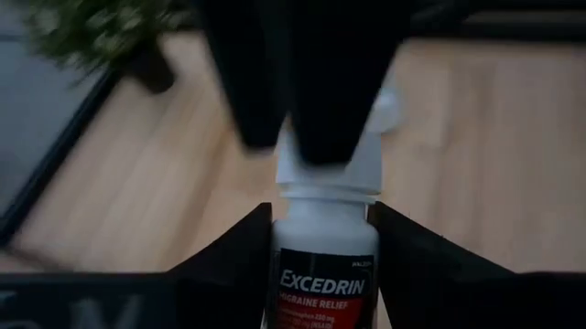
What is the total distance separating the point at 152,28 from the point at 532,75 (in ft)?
1.591

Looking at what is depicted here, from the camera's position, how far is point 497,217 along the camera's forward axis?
0.292m

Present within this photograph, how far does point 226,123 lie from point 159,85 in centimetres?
14.7

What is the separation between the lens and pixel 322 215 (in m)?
0.084

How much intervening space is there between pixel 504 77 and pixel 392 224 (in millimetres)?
382

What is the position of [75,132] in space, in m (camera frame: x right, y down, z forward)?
(-0.355, -0.057, 0.476)

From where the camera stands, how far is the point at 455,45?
400 millimetres

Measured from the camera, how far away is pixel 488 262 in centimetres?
6.5

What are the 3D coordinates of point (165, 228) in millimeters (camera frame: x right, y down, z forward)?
(-162, 76, 369)

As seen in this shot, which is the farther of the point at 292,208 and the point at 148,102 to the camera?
the point at 148,102

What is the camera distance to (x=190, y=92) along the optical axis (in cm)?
47.1

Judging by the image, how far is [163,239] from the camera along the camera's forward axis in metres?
0.362

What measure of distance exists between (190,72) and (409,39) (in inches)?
13.63

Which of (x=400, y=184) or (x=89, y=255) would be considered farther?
(x=89, y=255)

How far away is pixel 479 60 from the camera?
381 millimetres

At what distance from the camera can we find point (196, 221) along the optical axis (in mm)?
363

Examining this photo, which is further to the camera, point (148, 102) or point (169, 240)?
point (148, 102)

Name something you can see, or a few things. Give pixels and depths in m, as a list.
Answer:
- white Excedrin bottle [326, 251]: 0.079 m
